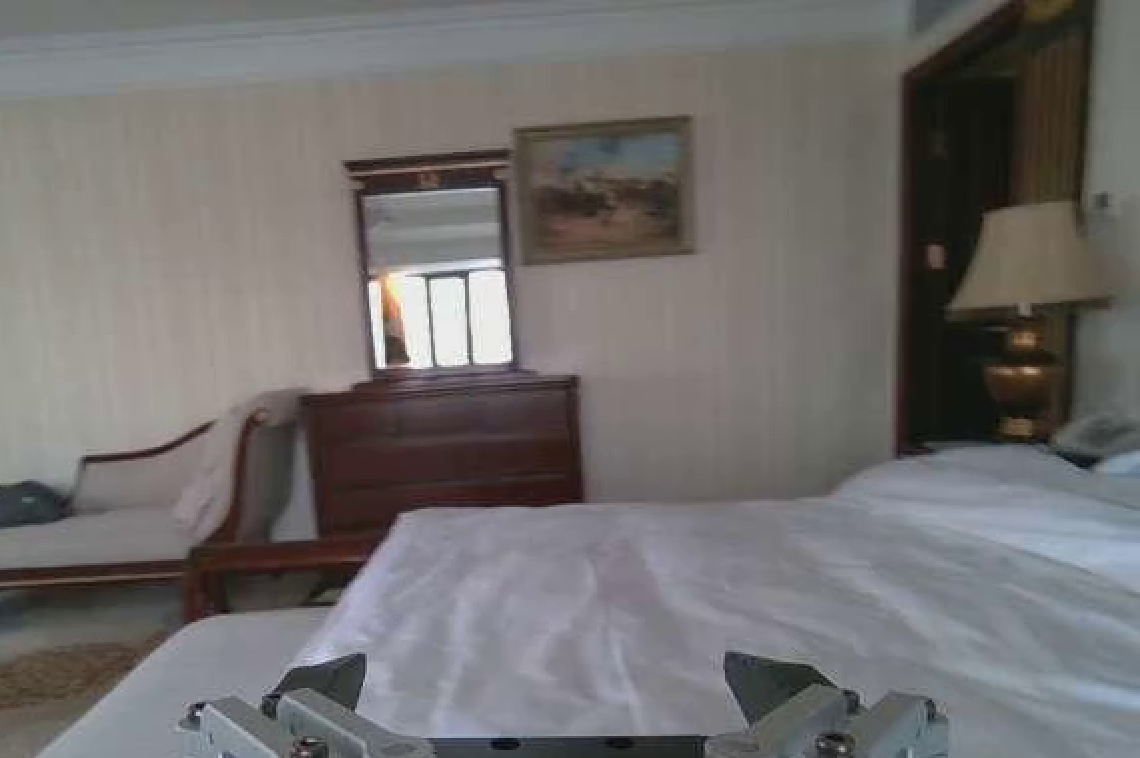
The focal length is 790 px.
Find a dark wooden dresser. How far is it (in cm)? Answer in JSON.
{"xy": [472, 439], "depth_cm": 329.2}
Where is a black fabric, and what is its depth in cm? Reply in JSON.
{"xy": [24, 503], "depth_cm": 346.6}
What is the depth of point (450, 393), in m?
3.262
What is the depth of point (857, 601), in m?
1.068
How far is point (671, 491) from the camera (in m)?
3.812
